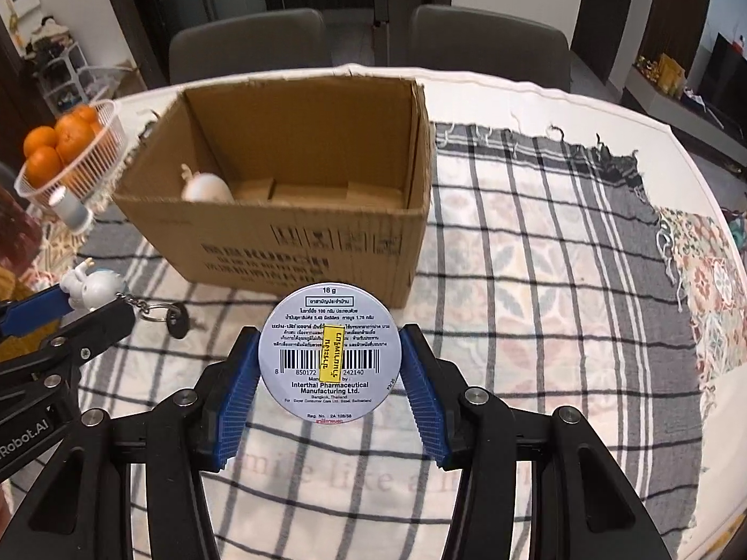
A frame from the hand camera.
| the round labelled lid located at (328, 344) grasp width (m) | 0.048 |
